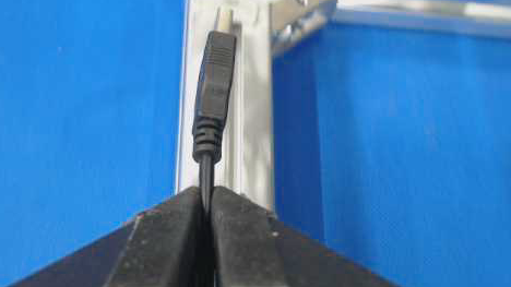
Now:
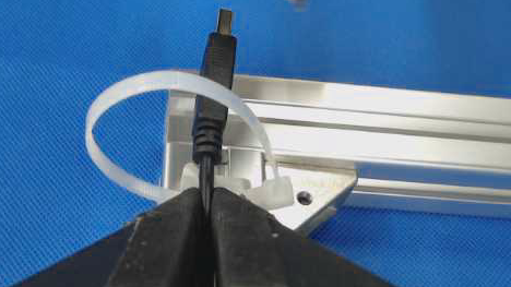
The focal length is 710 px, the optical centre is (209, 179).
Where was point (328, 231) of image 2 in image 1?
[319, 40]
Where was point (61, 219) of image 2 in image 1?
[106, 24]
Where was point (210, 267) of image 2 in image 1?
on the gripper
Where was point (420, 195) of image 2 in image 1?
[394, 11]
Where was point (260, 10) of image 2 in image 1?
out of view
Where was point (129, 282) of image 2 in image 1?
on the gripper
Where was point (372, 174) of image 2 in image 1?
out of view
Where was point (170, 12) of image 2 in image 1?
out of view
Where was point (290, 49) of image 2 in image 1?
out of view
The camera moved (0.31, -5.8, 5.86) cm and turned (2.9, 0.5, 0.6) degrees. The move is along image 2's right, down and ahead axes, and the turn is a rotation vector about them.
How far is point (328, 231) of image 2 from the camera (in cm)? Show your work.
In image 1: (319, 40)
Lens distortion: small
With the camera's turn undone = (319, 40) rotated by (-2.9, -0.5, -0.6) degrees = (310, 76)
Shift in y = 76 - 231 = -155 px
Pixels from centre = 76 - 179 = -103 px
Depth = (focal length * move down - pixels from centre * move ahead) / shift = (710 * (-5.8) - (-103) * 5.86) / (-155) = (-4118 - (-603.58)) / (-155) = -3514.42 / (-155) = 22.7 cm
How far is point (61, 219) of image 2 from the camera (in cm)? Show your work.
In image 1: (106, 24)
Lens distortion: small
With the camera's turn undone = (106, 24) rotated by (-2.9, -0.5, -0.6) degrees = (99, 62)
Shift in y = 62 - 219 = -157 px
Pixels from centre = 62 - 179 = -117 px
Depth = (focal length * move down - pixels from centre * move ahead) / shift = (710 * (-5.8) - (-117) * 5.86) / (-157) = (-4118 - (-685.62)) / (-157) = -3432.38 / (-157) = 21.9 cm
